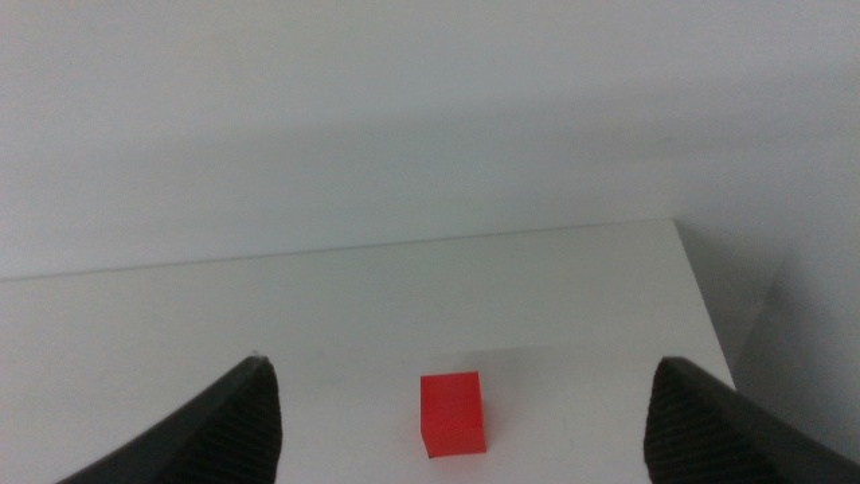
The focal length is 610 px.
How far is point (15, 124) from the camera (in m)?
0.548
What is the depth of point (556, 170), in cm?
60.8
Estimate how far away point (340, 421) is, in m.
0.553
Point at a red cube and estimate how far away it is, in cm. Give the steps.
Pixel: (452, 414)
Opposite edges: (447, 374), (455, 453)
Span in pixels = sqrt((455 - 447)^2 + (453 - 374)^2) = 79 px
Actual span ≈ 6.5 cm
Depth = focal length * actual span / span in pixels = 610 * 6.5 / 79 = 50.2 cm
